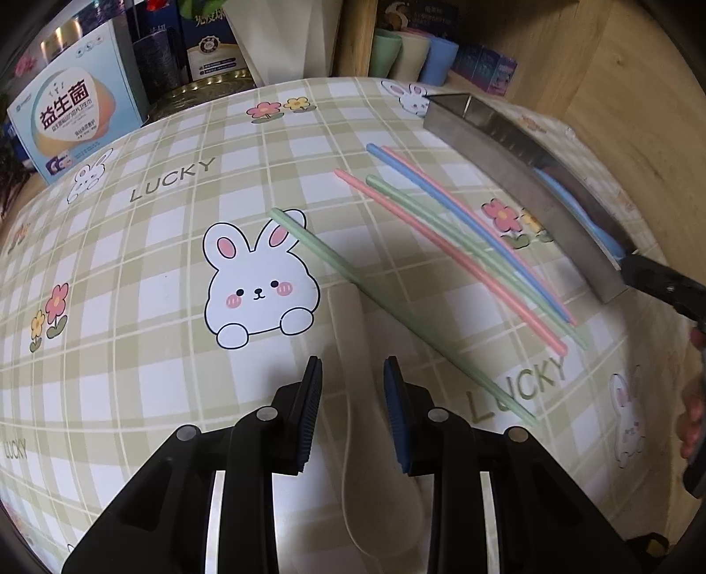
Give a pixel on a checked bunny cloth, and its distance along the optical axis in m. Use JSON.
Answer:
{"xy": [133, 264], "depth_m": 0.156}

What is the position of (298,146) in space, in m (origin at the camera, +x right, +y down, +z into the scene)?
(-0.049, -0.136, 0.223)

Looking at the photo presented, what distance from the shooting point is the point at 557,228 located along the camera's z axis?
192mm

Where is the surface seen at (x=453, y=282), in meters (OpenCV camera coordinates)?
(0.068, -0.008, 0.170)

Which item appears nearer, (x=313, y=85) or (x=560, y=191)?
(x=560, y=191)

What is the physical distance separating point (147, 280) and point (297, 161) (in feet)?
0.509

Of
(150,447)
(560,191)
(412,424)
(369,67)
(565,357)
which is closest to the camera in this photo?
(412,424)

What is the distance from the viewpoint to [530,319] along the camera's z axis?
6.32 inches

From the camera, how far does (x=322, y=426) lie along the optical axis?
0.126 metres

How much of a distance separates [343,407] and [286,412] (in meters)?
0.055

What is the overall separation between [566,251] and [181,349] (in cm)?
31.7

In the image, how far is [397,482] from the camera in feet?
0.373

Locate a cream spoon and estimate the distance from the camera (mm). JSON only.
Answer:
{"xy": [354, 398], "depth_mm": 134}

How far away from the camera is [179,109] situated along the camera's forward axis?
1.045ft

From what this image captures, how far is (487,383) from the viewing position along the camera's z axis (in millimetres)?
141

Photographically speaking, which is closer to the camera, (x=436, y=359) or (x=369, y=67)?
(x=436, y=359)

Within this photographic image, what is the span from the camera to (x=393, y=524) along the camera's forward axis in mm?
102

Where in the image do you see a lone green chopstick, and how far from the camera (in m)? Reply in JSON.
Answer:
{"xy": [354, 273], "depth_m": 0.166}

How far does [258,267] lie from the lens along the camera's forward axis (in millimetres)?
163

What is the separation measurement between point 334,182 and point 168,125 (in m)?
0.270
